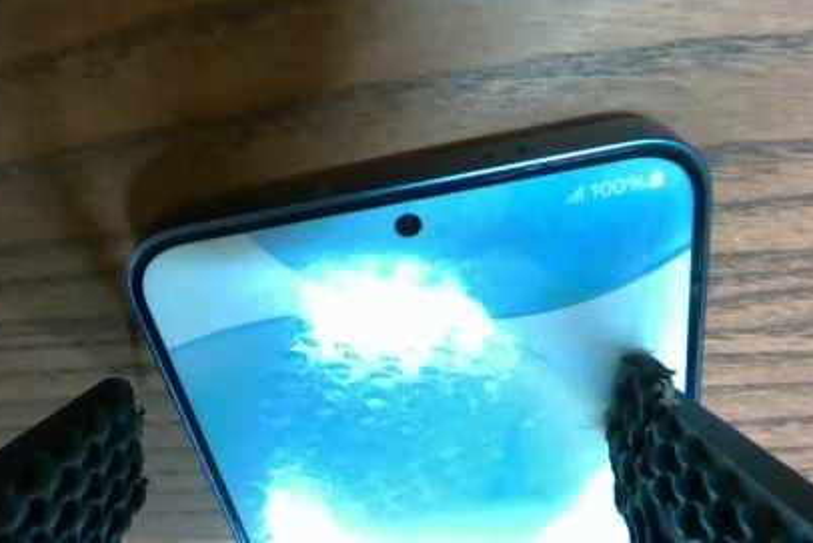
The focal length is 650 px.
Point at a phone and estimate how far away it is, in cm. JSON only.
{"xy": [391, 319], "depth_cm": 9.1}
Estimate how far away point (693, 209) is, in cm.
8.4
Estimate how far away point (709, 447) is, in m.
0.079
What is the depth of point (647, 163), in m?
0.081
